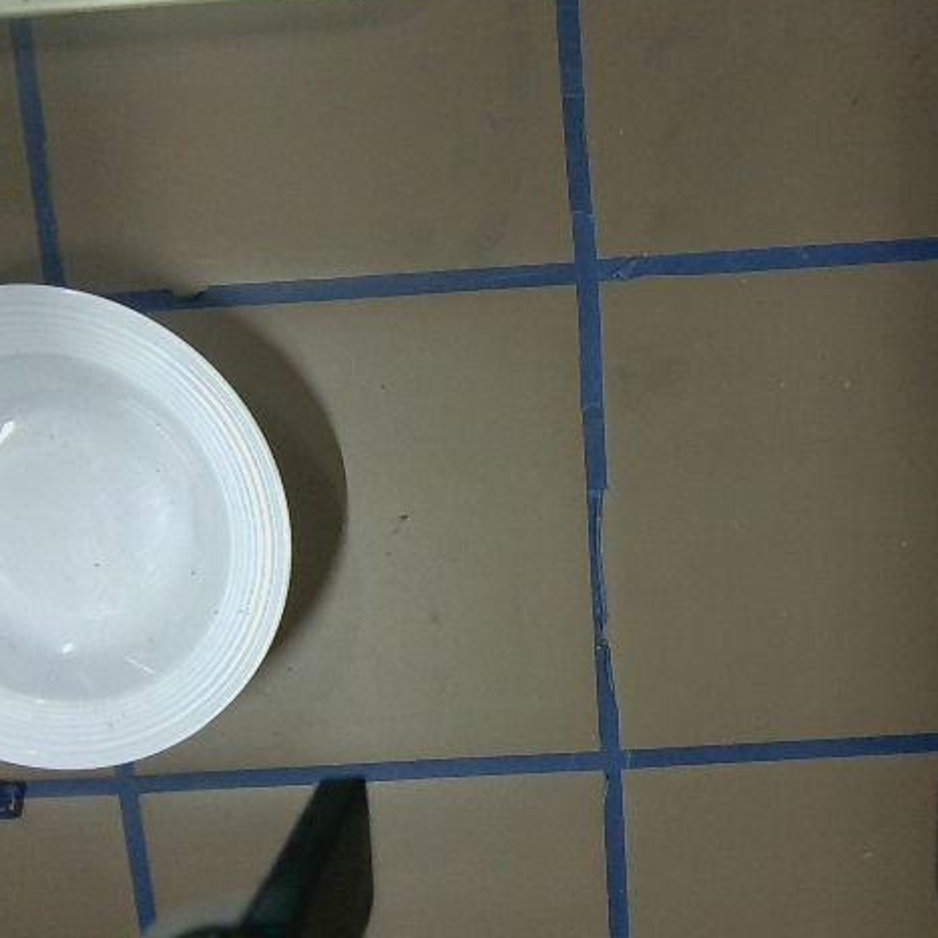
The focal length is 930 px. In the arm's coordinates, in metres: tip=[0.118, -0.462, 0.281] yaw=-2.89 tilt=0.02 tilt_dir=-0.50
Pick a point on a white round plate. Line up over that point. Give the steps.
White round plate: pixel (113, 515)
Going straight down, the gripper lands at: (613, 517)
Error right in the image ≈ -0.238 m
Error up in the image ≈ 0.007 m
Image right, in the arm's axes = (cos(yaw), sin(yaw)) = (cos(-2.89), sin(-2.89)) = (-0.969, -0.249)
Image up, in the arm's axes = (-sin(yaw), cos(yaw)) = (0.249, -0.969)
Move = error right × image right + error up × image up = -0.238 × (-0.969, -0.249) + 0.007 × (0.249, -0.969) = (0.232, 0.052) m
Target = tip + move = (0.118, -0.462) + (0.232, 0.052) = (0.350, -0.410) m
Length of the move = √(0.232² + 0.052²) = 0.238 m
Lined up before moving (within 0.02 m)? 0.238 ≥ 0.02, so no
